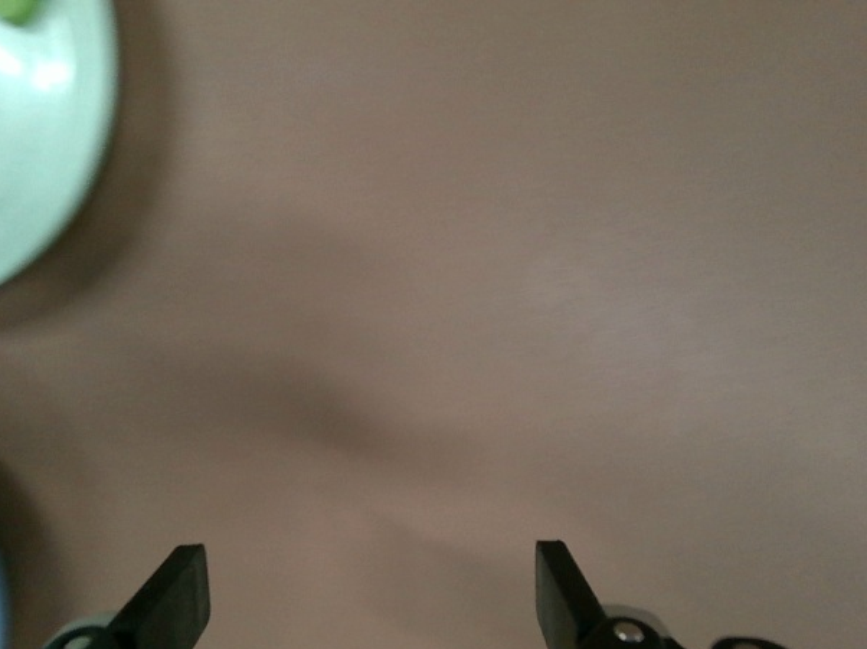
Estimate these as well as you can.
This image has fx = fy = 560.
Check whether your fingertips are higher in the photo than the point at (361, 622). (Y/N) Y.
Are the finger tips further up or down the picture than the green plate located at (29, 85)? Down.
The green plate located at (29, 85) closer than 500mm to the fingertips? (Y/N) Y.
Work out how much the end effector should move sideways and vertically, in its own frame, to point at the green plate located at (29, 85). 144mm to the left and 159mm up.
